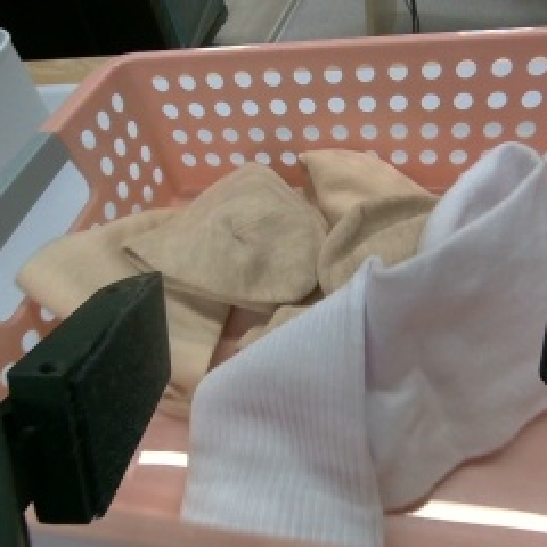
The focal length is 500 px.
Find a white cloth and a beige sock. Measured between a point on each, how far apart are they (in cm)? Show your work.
White cloth: at (388, 388), depth ≈ 15.5 cm
Beige sock: at (233, 251), depth ≈ 21.4 cm
Difference across the image ≈ 7.4 cm
Depth difference = 21.4 − 15.5 = 5.9 cm
Total distance = √(difference across the image² + depth difference²) = √(7.4² + 5.9²) = 9.5 cm
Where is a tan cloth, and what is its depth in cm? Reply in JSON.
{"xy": [352, 176], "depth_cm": 23.7}
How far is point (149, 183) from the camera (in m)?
0.271
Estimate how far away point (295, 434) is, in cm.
15.3
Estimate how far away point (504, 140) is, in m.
0.240
